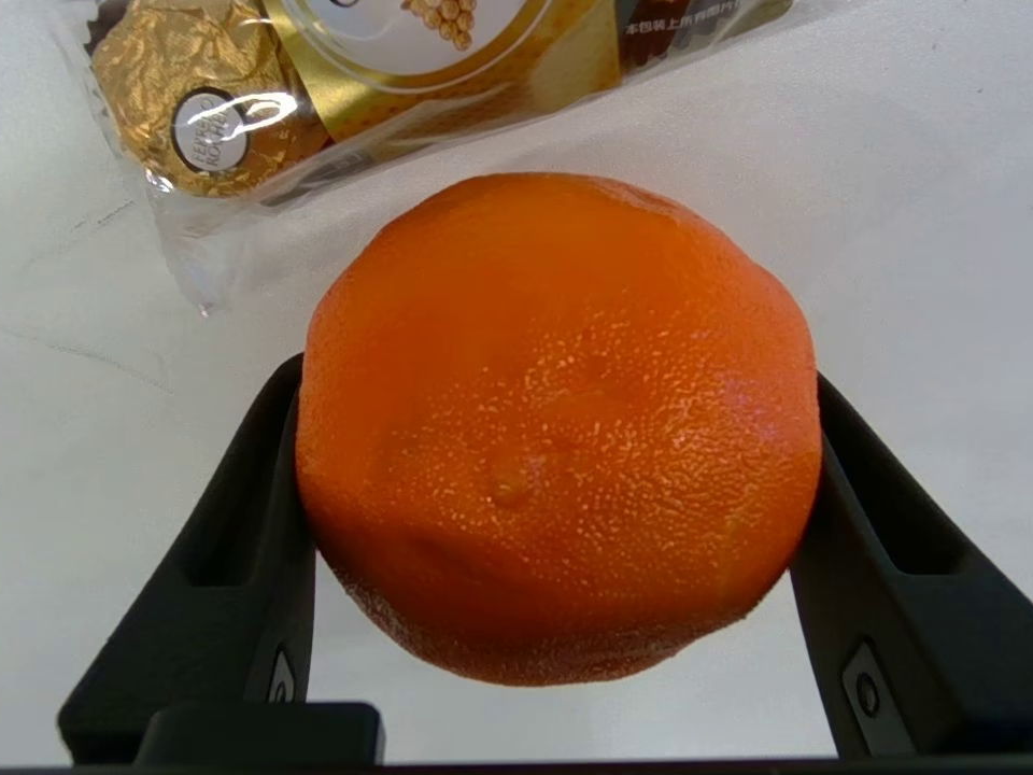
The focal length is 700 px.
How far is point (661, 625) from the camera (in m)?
0.077
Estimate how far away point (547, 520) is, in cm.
7.1
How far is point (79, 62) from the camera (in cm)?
12.0
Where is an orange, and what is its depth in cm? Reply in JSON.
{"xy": [557, 407], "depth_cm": 7.2}
